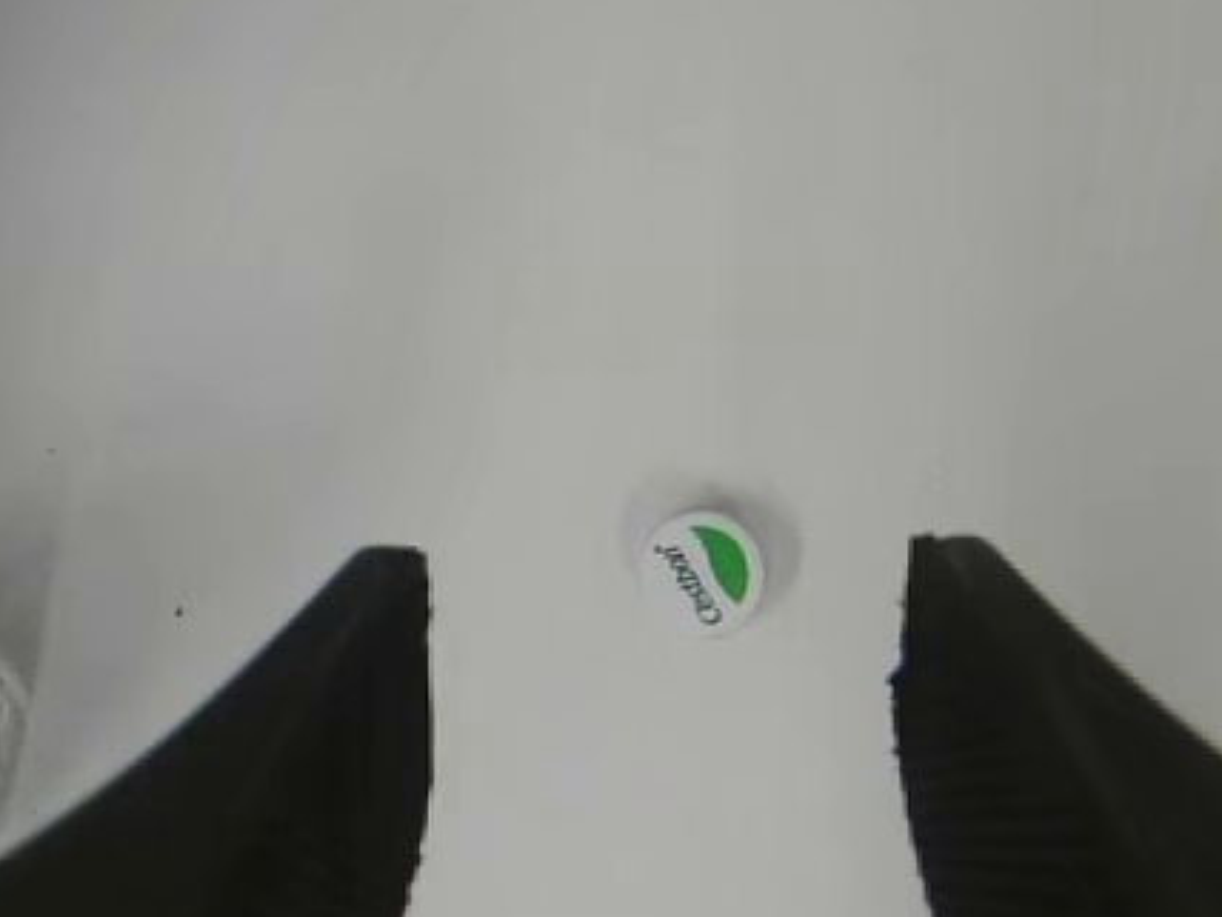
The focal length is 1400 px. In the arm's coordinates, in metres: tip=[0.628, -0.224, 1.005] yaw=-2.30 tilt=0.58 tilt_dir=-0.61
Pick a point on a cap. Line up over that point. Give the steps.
Cap: at (703, 564)
Going straight down, the gripper lands at: (724, 586)
Gap right in the picture ≈ -0.005 m
Gap up in the picture ≈ 0.005 m
Picture right, in the arm's axes = (cos(yaw), sin(yaw)) = (cos(-2.30), sin(-2.30)) = (-0.666, -0.746)
Picture up, in the arm's axes = (-sin(yaw), cos(yaw)) = (0.746, -0.666)
Move = gap right × picture right + gap up × picture up = -0.005 × (-0.666, -0.746) + 0.005 × (0.746, -0.666) = (0.007, 0.000) m
New position = tip + move = (0.628, -0.224) + (0.007, 0.000) = (0.635, -0.224) m
Distance to move = √(0.007² + 0.000²) = 0.007 m
Lined up already (within 0.02 m)? 0.007 < 0.02, so yes
